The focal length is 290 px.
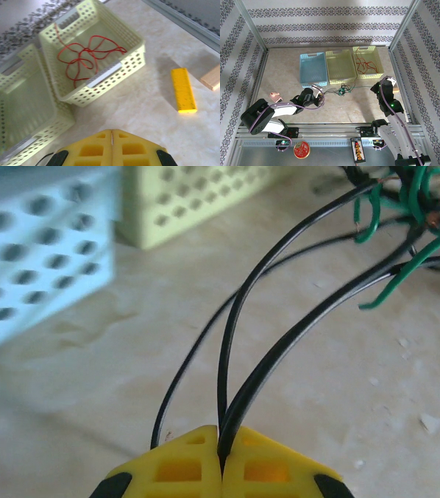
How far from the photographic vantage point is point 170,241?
20.4cm

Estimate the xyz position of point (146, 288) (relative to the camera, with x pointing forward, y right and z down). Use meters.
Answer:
(0.180, -0.046, -0.026)

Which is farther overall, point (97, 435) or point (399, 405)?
point (399, 405)

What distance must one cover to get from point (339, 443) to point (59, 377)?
15.3 centimetres

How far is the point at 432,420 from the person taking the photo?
0.596 ft

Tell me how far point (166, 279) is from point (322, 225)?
0.502ft

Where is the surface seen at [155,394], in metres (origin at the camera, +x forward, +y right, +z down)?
(0.150, -0.033, 0.032)

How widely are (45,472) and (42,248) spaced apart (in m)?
0.094

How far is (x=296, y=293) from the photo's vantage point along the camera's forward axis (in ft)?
0.681

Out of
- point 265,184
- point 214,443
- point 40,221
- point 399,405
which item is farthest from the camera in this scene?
point 265,184

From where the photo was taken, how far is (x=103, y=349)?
155 millimetres

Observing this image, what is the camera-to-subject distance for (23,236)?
10.5 cm

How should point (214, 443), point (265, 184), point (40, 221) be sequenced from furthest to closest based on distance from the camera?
point (265, 184)
point (40, 221)
point (214, 443)

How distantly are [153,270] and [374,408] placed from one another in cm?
16.3

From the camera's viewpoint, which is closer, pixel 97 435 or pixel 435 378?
pixel 97 435

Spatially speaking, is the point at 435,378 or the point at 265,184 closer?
the point at 435,378

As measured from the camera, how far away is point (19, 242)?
0.349 ft

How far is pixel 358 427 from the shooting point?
6.57 inches

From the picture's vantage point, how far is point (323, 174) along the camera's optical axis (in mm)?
299

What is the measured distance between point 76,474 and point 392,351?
205 millimetres

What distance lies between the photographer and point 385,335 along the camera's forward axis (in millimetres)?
208

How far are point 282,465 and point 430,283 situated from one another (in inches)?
10.20

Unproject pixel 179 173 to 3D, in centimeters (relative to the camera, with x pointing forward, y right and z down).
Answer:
(15.7, -2.2, -8.5)
